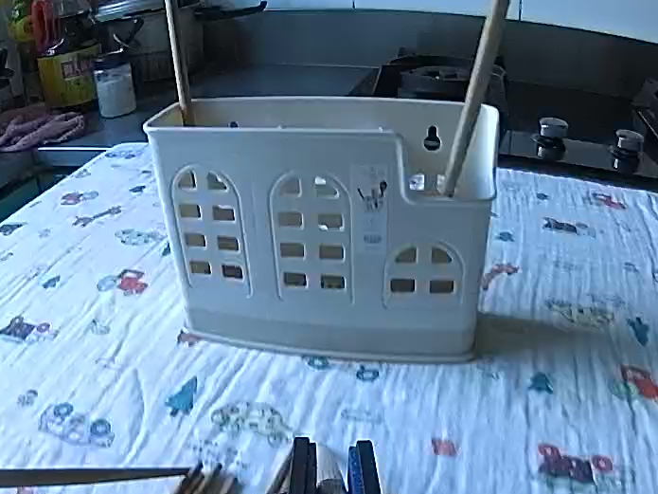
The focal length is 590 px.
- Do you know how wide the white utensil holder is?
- 7.2 inches
